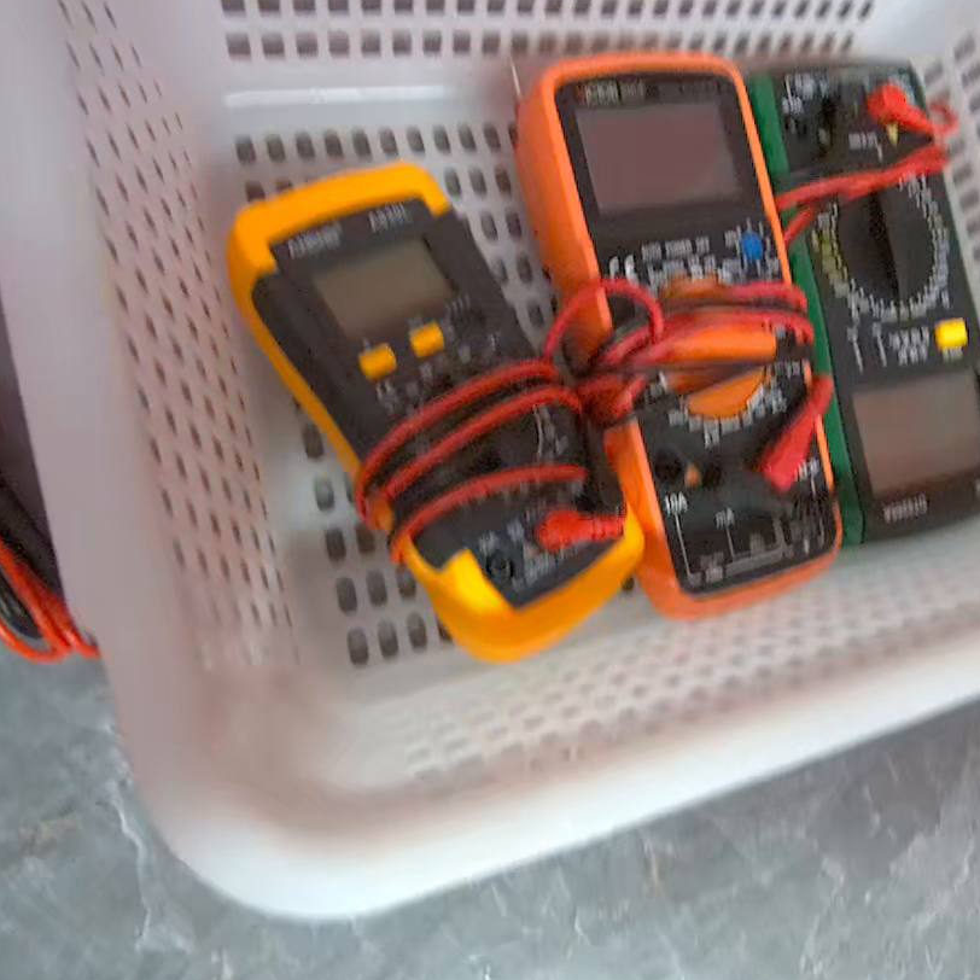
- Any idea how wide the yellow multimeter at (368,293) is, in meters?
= 0.066
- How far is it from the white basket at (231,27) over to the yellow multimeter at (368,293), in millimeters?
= 88
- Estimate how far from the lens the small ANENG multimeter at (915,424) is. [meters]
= 0.308
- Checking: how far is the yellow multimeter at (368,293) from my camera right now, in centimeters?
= 23.7
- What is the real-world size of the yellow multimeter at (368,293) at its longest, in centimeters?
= 14.2
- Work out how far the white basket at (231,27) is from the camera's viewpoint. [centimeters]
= 24.3
